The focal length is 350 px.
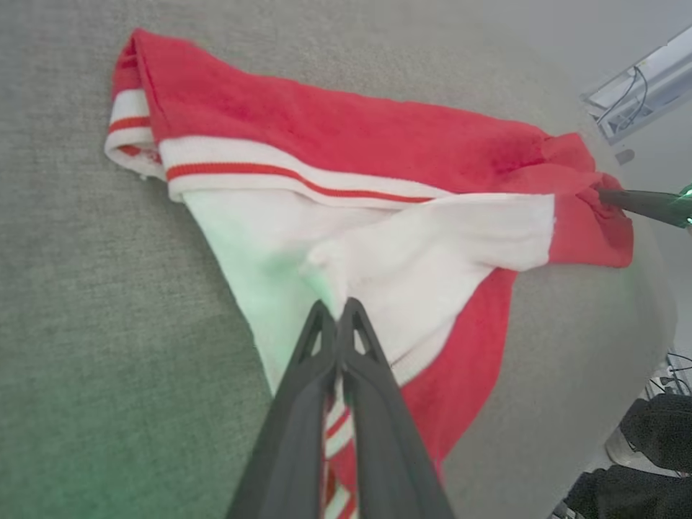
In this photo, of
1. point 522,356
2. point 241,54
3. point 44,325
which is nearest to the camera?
point 44,325

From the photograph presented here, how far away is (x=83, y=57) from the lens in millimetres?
130

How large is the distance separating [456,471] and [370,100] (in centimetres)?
19.5

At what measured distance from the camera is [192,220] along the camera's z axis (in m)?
0.129

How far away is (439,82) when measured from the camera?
10.25 inches

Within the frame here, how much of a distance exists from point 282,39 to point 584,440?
0.326m

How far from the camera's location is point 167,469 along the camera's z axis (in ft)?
0.344

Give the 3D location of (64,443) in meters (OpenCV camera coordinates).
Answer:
(-0.077, 0.050, 0.094)

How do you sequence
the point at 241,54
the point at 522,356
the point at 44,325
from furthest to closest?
the point at 522,356 > the point at 241,54 > the point at 44,325

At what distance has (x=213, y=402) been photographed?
4.59 inches

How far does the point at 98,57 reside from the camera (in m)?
0.133

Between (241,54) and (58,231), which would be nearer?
(58,231)

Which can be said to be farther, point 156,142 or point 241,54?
point 241,54

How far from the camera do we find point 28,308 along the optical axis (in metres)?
0.098

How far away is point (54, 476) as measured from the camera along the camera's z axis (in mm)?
90

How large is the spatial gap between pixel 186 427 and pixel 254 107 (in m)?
0.120

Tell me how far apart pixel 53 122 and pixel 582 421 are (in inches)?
13.50

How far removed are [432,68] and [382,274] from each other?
19.2 centimetres

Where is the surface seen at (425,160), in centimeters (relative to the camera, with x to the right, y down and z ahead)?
(4.6, -5.8, 20.2)

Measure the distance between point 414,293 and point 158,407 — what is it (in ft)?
0.366

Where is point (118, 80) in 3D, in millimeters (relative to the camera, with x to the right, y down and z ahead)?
(-83, -66, 123)

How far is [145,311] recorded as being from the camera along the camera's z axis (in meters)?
0.113

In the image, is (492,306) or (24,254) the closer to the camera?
(24,254)
